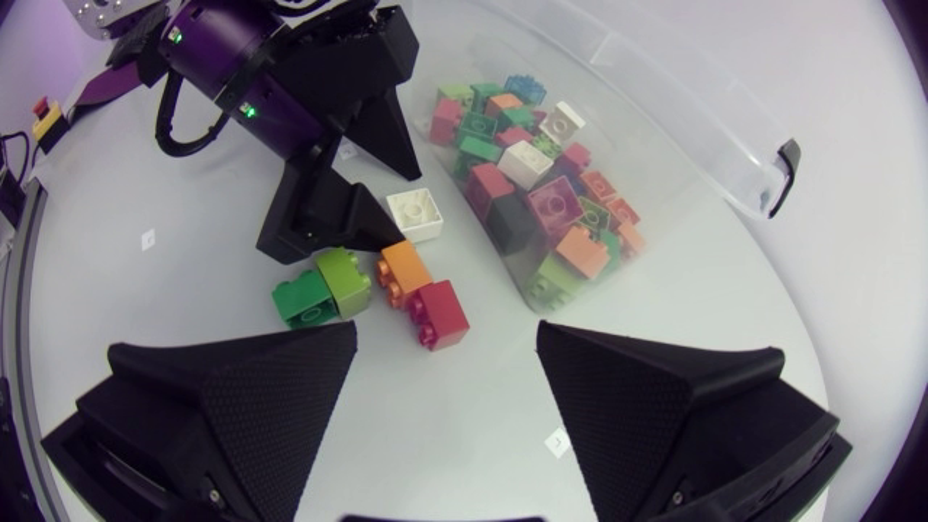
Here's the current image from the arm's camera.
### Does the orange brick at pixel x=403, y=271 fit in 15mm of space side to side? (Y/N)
N

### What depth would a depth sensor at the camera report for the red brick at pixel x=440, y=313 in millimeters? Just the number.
178

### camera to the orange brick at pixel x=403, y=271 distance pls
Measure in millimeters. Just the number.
189

